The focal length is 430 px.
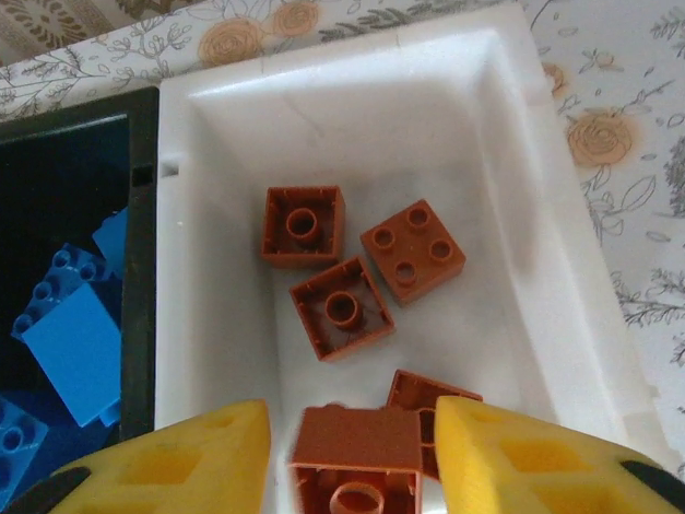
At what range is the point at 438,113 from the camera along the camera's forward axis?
16.1cm

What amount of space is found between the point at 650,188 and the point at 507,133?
0.321 feet

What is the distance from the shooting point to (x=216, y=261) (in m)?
0.139

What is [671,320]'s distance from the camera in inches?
6.57

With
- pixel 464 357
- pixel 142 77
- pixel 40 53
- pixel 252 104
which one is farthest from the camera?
pixel 40 53

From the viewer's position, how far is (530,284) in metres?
0.135

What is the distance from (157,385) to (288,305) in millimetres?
84

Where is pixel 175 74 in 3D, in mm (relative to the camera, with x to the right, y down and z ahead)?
(-98, -107, 250)

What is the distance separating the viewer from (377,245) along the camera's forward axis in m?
0.170

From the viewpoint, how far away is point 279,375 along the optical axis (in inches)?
7.33

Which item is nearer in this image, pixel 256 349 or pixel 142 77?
pixel 256 349

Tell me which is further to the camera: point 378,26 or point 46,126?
point 378,26

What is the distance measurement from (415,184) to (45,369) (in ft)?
0.530

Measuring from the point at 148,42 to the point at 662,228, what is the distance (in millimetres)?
295

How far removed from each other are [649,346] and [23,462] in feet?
0.789

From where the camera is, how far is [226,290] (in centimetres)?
14.4

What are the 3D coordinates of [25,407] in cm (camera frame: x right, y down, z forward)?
(-12.1, 5.8, 16.3)

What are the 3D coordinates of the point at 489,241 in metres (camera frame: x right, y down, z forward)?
(0.062, -0.007, 0.179)

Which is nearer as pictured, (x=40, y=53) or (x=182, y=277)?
(x=182, y=277)

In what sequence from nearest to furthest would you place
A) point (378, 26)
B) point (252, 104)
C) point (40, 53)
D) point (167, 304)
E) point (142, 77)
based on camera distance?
point (167, 304) → point (252, 104) → point (378, 26) → point (142, 77) → point (40, 53)

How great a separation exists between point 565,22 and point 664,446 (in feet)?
0.677

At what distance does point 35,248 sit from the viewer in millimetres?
217

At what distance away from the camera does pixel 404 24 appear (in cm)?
23.1
